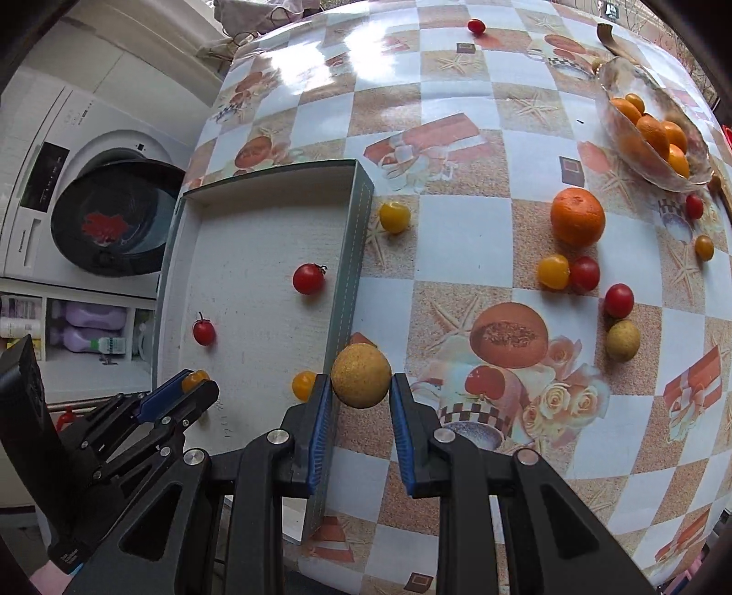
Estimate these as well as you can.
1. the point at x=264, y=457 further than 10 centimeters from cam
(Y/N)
N
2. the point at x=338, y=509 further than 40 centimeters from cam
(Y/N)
N
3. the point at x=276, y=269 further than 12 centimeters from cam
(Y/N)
Y
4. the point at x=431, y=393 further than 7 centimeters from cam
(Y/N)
Y
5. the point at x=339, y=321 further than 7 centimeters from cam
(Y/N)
Y
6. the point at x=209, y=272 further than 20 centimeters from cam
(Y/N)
Y
